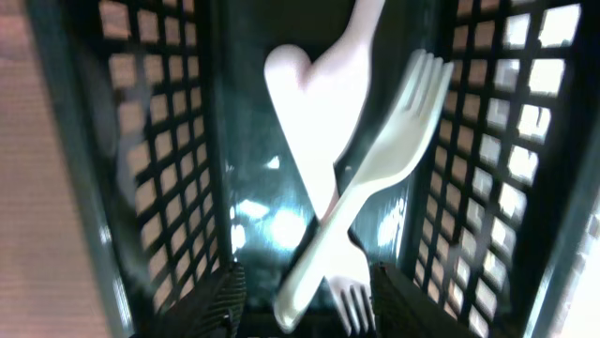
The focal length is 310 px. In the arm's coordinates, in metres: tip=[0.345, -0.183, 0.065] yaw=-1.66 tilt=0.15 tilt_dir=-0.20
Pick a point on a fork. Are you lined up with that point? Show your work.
Fork: pixel (398, 146)
Where the gripper would land: (298, 194)
Offset right in the image ≈ 0.048 m
Offset up in the image ≈ 0.027 m
Image right, in the arm's axes = (cos(yaw), sin(yaw)) = (cos(-1.66), sin(-1.66)) = (-0.089, -0.996)
Image up, in the arm's axes = (-sin(yaw), cos(yaw)) = (0.996, -0.089)
Move = offset right · image right + offset up · image up = 0.048 · (-0.089, -0.996) + 0.027 · (0.996, -0.089) = (0.023, -0.050) m
New position = tip + move = (0.345, -0.183) + (0.023, -0.050) = (0.368, -0.233) m
Distance to move = √(0.023² + (-0.050)²) = 0.055 m
Lined up (within 0.02 m)? 0.055 ≥ 0.02, so no
